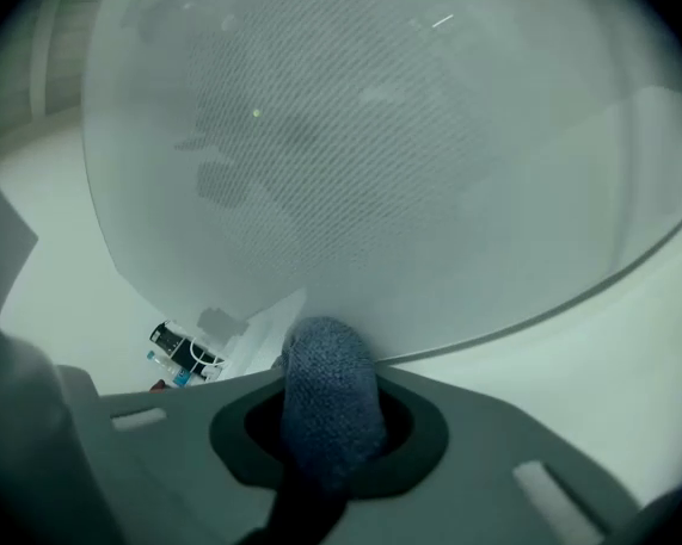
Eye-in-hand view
In the actual world, pixel (x=249, y=412) is how far from pixel (x=318, y=402)? Round it.
Answer:
~0.03 metres
How much distance separates the camera from the cloth at (x=330, y=398)? Round it.
Answer:
~0.06 metres
How far does pixel (x=418, y=396) lie from the point of view of this shot? Round it.
Answer:
~0.06 metres
Could you check which is nearer to the camera, pixel (x=185, y=375) or pixel (x=249, y=412)?
Answer:
pixel (x=249, y=412)
For pixel (x=318, y=402) and pixel (x=188, y=381), which is farther from the camera?
Answer:
pixel (x=188, y=381)
